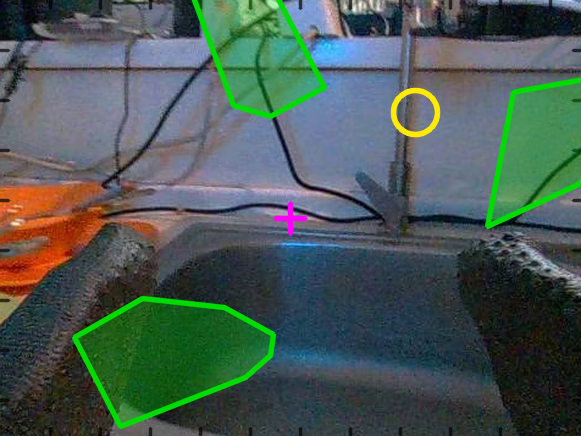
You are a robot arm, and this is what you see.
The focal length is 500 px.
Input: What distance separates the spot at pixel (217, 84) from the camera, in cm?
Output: Somewhere near 61.7 cm.
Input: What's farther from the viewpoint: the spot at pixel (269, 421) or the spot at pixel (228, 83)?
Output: The more distant is the spot at pixel (228, 83).
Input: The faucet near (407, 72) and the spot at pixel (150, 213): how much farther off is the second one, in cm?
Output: Roughly 11.4 cm.
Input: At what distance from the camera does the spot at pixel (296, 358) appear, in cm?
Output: I'd estimate 59.3 cm.
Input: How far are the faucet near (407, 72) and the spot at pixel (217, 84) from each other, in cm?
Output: They're about 23.3 cm apart.
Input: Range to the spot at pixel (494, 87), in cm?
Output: I'd estimate 57.8 cm.
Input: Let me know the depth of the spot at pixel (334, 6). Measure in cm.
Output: I'd say 57.2 cm.
